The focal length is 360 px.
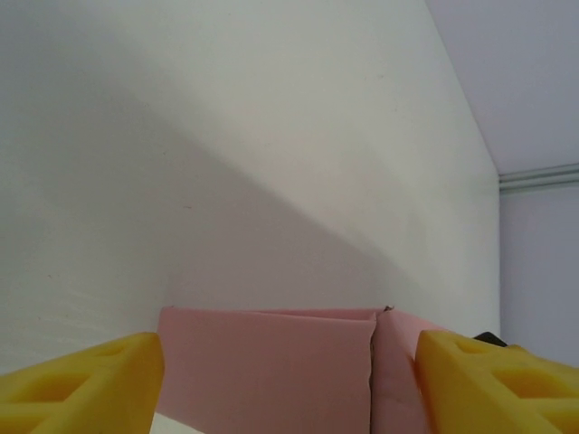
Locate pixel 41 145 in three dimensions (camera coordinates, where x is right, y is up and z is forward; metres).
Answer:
(-0.086, 0.025, 0.123)

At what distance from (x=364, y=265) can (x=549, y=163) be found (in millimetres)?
683

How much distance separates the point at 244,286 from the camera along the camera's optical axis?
0.622ft

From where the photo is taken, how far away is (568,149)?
0.693m

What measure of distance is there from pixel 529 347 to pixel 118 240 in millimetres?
782

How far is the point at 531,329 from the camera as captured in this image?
0.675 metres

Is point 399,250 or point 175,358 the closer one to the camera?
point 175,358

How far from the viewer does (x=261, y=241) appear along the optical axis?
0.665 ft

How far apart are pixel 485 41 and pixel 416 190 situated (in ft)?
1.032

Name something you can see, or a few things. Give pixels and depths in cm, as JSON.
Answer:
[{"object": "box", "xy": [271, 371], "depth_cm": 10.3}]

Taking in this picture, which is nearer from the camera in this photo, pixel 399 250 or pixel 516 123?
pixel 399 250

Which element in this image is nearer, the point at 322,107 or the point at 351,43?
the point at 322,107

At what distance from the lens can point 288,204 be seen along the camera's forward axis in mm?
224

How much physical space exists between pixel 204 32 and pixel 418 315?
12.89 inches

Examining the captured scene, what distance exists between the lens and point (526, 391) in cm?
7.1

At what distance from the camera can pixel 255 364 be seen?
0.353ft

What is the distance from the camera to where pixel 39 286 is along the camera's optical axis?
0.389 feet

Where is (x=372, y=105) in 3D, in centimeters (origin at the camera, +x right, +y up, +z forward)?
(8.1, 10.5, 33.2)
